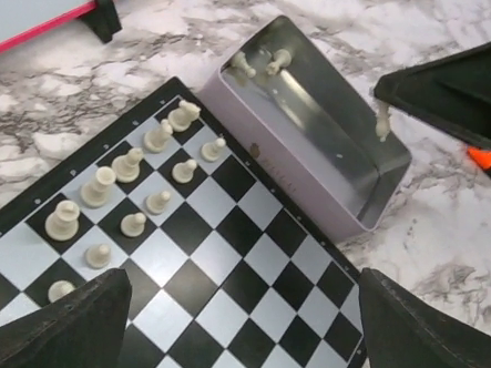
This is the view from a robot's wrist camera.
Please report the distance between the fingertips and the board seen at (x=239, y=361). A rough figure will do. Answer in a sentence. It measures 223 mm.
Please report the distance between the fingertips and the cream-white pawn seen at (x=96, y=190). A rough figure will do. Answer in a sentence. It measures 192 mm.
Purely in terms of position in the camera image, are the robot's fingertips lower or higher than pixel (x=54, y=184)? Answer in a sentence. The robot's fingertips are lower in the camera image.
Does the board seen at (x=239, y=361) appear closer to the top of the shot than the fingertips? No.
